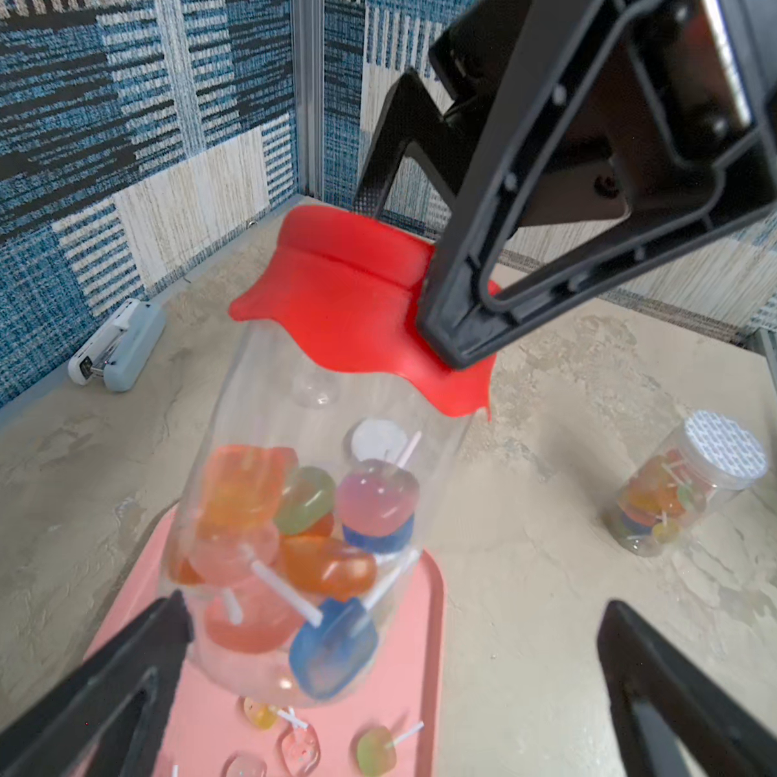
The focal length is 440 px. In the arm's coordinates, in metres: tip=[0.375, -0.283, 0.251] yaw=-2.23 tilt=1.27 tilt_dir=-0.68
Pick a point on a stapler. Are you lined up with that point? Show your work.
Stapler: pixel (114, 354)
Where the gripper would land if lowered vertically: (364, 767)
Offset right in the image ≈ -0.248 m
Offset up in the image ≈ 0.274 m
Image right, in the arm's axes = (cos(yaw), sin(yaw)) = (cos(-2.23), sin(-2.23)) = (-0.612, -0.790)
Image up, in the arm's axes = (-sin(yaw), cos(yaw)) = (0.790, -0.612)
Move = offset right × image right + offset up × image up = -0.248 × (-0.612, -0.790) + 0.274 × (0.790, -0.612) = (0.368, 0.028) m
Goal = tip + move = (0.375, -0.283) + (0.368, 0.028) = (0.743, -0.255) m
Length of the move = √(0.368² + 0.028²) = 0.369 m
Lined up (within 0.02 m)? 0.369 ≥ 0.02, so no
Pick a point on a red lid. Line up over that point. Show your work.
Red lid: pixel (338, 284)
Where the gripper would land if lowered vertically: (364, 767)
Offset right in the image ≈ -0.016 m
Offset up in the image ≈ 0.045 m
Image right, in the arm's axes = (cos(yaw), sin(yaw)) = (cos(-2.23), sin(-2.23)) = (-0.612, -0.790)
Image up, in the arm's axes = (-sin(yaw), cos(yaw)) = (0.790, -0.612)
Move = offset right × image right + offset up × image up = -0.016 × (-0.612, -0.790) + 0.045 × (0.790, -0.612) = (0.045, -0.015) m
Goal = tip + move = (0.375, -0.283) + (0.045, -0.015) = (0.420, -0.298) m
Length of the move = √(0.045² + (-0.015)²) = 0.047 m
Lined up to begin with (within 0.02 m)? 0.047 ≥ 0.02, so no
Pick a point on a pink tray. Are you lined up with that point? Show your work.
Pink tray: pixel (209, 732)
Where the gripper would land if lowered vertically: (364, 767)
Offset right in the image ≈ -0.092 m
Offset up in the image ≈ 0.014 m
Image right, in the arm's axes = (cos(yaw), sin(yaw)) = (cos(-2.23), sin(-2.23)) = (-0.612, -0.790)
Image up, in the arm's axes = (-sin(yaw), cos(yaw)) = (0.790, -0.612)
Move = offset right × image right + offset up × image up = -0.092 × (-0.612, -0.790) + 0.014 × (0.790, -0.612) = (0.067, 0.064) m
Goal = tip + move = (0.375, -0.283) + (0.067, 0.064) = (0.442, -0.219) m
Length of the move = √(0.067² + 0.064²) = 0.093 m
Lined up (within 0.02 m)? 0.093 ≥ 0.02, so no
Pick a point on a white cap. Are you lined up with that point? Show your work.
White cap: pixel (727, 446)
Where the gripper would land if lowered vertically: (364, 767)
Offset right in the image ≈ 0.238 m
Offset up in the image ≈ 0.147 m
Image right, in the arm's axes = (cos(yaw), sin(yaw)) = (cos(-2.23), sin(-2.23)) = (-0.612, -0.790)
Image up, in the arm's axes = (-sin(yaw), cos(yaw)) = (0.790, -0.612)
Move = offset right × image right + offset up × image up = 0.238 × (-0.612, -0.790) + 0.147 × (0.790, -0.612) = (-0.030, -0.278) m
Goal = tip + move = (0.375, -0.283) + (-0.030, -0.278) = (0.345, -0.561) m
Length of the move = √((-0.030)² + (-0.278)²) = 0.280 m
Lined up (within 0.02 m)? 0.280 ≥ 0.02, so no
